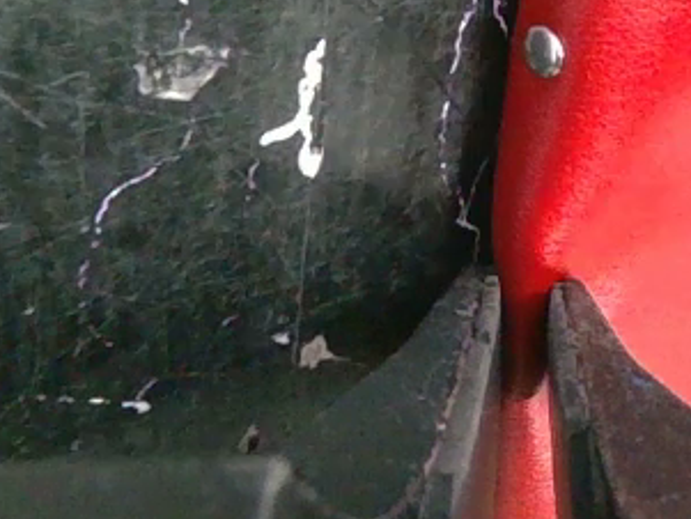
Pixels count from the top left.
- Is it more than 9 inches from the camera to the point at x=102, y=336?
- No
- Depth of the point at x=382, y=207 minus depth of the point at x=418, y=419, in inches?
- Approx. 1.4 inches
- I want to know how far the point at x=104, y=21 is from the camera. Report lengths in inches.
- Approx. 3.5 inches
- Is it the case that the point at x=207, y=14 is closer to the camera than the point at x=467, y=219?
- Yes
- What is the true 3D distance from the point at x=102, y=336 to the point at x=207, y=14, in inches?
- Approx. 1.3 inches
